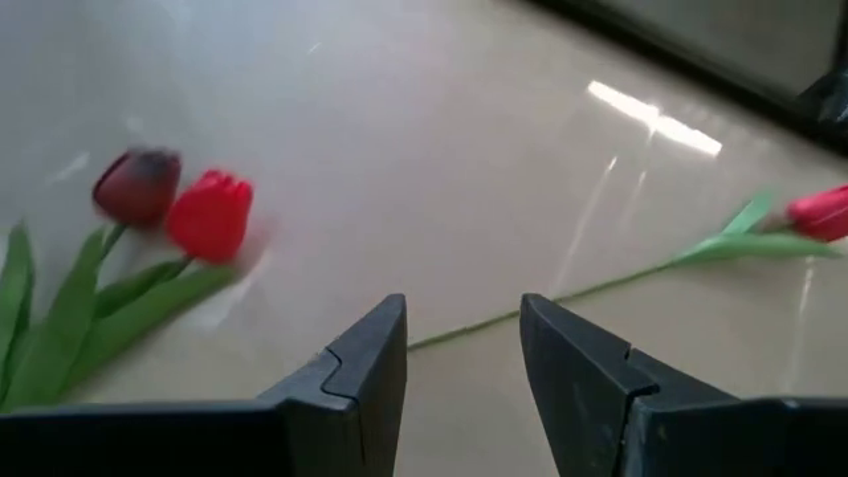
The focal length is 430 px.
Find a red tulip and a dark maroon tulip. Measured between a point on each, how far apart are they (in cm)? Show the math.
Red tulip: at (210, 211), depth ≈ 20.8 cm
Dark maroon tulip: at (134, 194), depth ≈ 21.3 cm
Offset across the image ≈ 4.2 cm
Depth offset = 21.3 − 20.8 = 0.5 cm
Total distance = √(offset across the image² + depth offset²) = √(4.2² + 0.5²) = 4.2 cm
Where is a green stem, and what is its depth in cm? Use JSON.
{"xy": [616, 282], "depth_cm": 25.7}
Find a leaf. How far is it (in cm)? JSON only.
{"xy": [48, 357], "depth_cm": 19.6}
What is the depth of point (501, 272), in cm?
25.1
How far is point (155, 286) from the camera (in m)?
0.218
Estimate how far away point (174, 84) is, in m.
0.283
